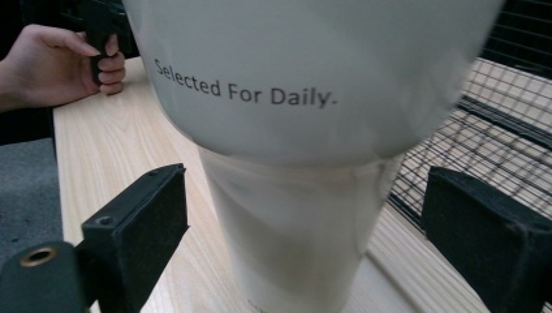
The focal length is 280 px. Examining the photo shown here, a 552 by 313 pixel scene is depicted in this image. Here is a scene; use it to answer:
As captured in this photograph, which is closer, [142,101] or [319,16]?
[319,16]

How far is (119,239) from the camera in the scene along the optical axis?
6.0 centimetres

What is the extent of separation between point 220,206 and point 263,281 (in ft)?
0.152

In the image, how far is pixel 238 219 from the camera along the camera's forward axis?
4.28 inches

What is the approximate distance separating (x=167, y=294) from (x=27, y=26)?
32.2 centimetres

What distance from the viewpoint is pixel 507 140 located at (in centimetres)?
29.9

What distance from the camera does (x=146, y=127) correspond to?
0.327 metres

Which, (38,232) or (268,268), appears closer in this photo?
(268,268)

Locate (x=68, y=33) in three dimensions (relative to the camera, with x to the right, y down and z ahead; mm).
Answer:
(-232, -138, 315)

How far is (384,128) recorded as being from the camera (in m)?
0.065

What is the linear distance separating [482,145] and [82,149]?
16.51 inches

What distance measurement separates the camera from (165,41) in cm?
6.0

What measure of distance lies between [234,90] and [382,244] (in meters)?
0.190

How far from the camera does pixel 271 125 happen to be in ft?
0.208

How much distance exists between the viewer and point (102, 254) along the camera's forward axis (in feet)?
0.200

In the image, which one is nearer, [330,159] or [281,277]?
[330,159]

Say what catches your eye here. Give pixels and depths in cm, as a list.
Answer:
- tumbler (306,123): 6.2 cm

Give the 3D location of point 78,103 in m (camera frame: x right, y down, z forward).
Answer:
(-0.259, -0.069, 0.369)
